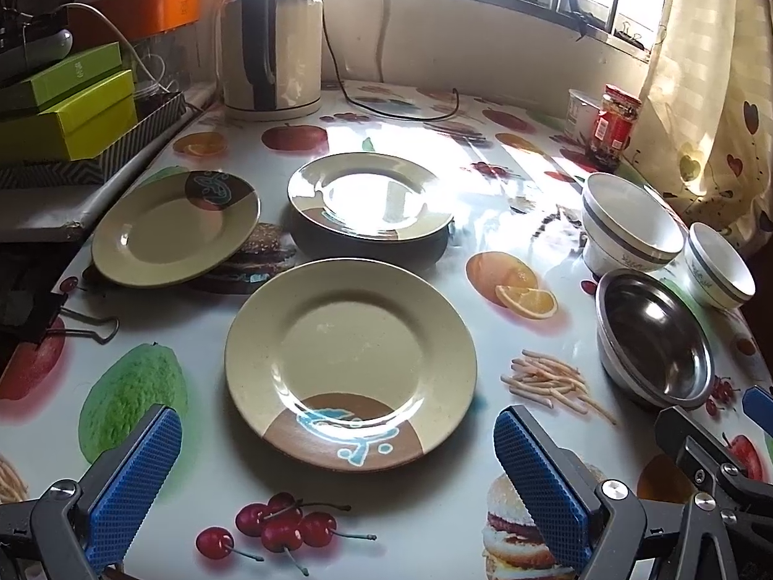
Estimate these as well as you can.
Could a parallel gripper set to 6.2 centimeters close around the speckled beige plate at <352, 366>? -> no
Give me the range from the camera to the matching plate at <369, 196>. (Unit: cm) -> 33.8 centimeters
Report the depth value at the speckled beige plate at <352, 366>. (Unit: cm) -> 22.1 centimeters
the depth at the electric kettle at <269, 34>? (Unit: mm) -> 343 millimeters
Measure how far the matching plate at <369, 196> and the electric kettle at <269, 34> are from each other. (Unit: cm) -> 22.6 centimeters
